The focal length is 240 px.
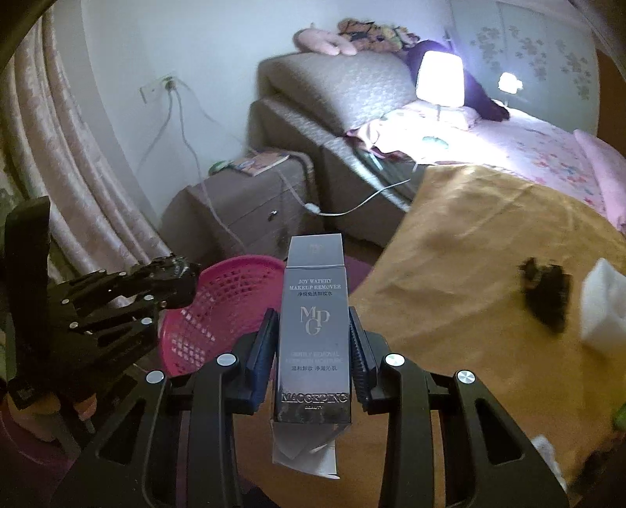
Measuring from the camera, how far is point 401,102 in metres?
0.993

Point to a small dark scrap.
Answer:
(546, 293)

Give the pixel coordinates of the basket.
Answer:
(219, 313)

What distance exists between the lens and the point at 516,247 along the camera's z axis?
0.180m

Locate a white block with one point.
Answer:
[603, 309]

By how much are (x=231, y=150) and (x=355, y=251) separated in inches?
29.52

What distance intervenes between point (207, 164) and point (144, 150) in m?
0.311

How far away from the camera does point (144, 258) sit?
2.063 feet

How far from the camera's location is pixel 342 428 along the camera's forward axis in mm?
76

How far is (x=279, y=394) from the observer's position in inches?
3.30

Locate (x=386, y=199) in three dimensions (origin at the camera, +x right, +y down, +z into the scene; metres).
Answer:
(0.261, -0.199, 0.793)

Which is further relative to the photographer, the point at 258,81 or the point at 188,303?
the point at 258,81

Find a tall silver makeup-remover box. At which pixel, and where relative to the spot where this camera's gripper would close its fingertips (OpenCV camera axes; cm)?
(315, 332), offset (0.1, -0.4, -3.0)

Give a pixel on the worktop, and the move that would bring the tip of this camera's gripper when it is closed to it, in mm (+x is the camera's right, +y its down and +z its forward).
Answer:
(450, 254), offset (126, -39, 65)

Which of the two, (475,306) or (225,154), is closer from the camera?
(475,306)

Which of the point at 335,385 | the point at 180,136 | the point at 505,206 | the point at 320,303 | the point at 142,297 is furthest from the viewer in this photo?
the point at 180,136

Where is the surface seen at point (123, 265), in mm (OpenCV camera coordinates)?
(-487, 22, 484)

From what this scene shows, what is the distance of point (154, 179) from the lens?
0.832 m

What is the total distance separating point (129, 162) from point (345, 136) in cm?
89.8

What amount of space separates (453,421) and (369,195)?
0.850m

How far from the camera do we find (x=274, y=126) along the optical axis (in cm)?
97.6

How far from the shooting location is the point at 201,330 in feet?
1.087
